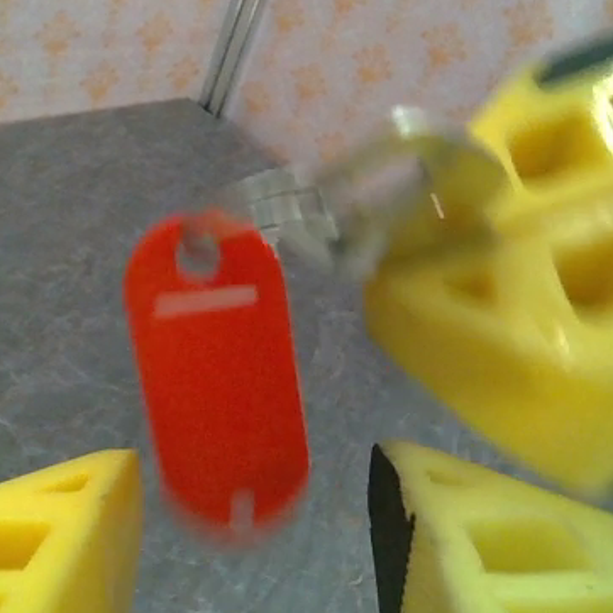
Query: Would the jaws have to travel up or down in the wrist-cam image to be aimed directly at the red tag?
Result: up
